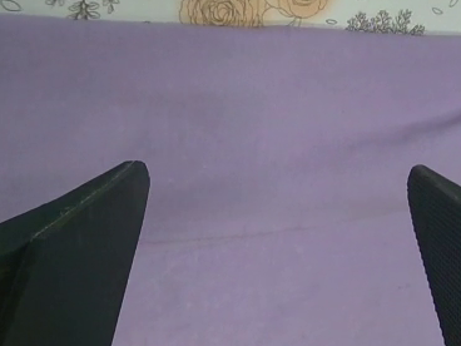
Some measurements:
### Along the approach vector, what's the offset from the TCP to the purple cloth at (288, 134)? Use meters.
0.071

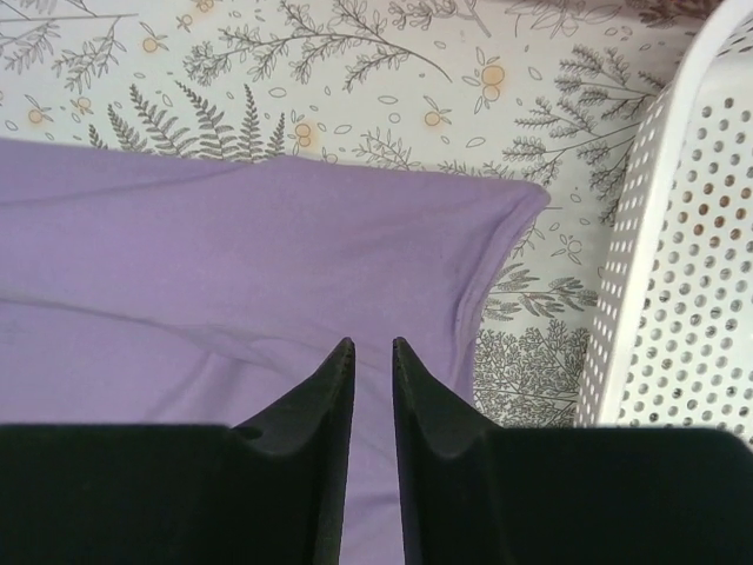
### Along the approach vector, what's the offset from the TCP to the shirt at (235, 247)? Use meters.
0.127

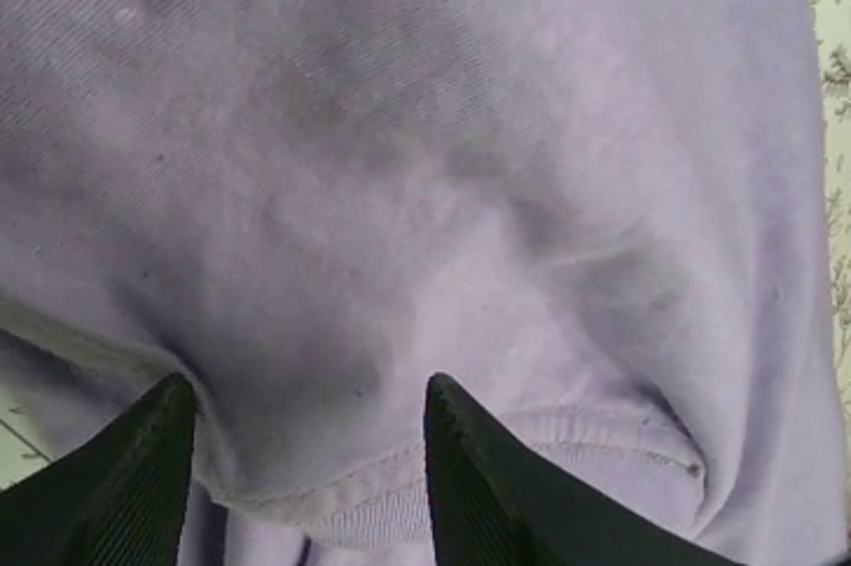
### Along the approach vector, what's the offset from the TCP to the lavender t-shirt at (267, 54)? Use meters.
0.015

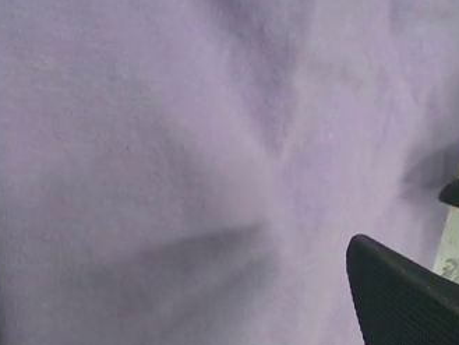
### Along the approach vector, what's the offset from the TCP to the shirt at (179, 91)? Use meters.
0.027

